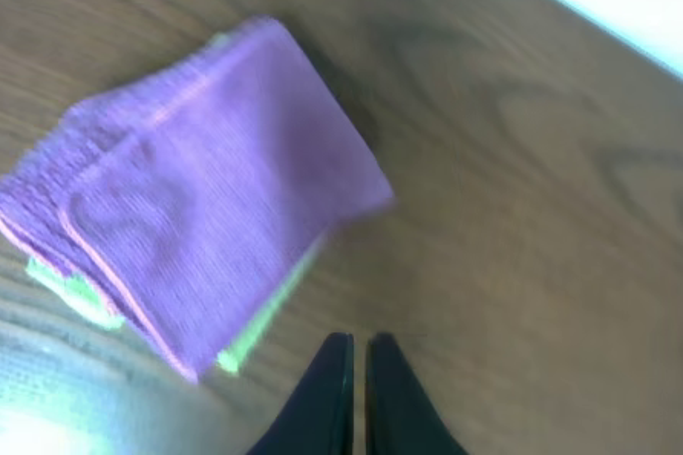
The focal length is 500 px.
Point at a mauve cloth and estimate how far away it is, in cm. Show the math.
Pixel: (204, 169)
Opposite edges: (92, 281), (317, 75)
Apparent size = sqrt((317 - 92)**2 + (281 - 75)**2) = 305 px
Physical size ~ 14.7 cm
Depth = focal length * physical size / apparent size = 500 * 14.7 / 305 = 24.1 cm
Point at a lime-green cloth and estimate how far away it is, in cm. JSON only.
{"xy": [81, 296], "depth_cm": 22.8}
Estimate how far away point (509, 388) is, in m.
0.343
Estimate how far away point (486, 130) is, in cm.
35.6
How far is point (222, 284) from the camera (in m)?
0.237
